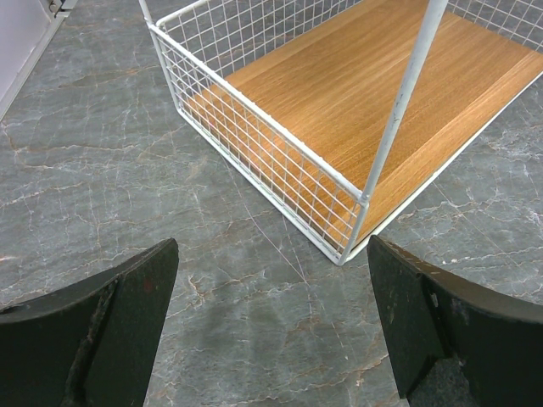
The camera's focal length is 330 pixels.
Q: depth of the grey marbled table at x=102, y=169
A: Somewhere near 268 millimetres.
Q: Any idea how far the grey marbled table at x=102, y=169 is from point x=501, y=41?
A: Roughly 392 millimetres.
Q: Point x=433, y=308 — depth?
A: 79 millimetres or so.
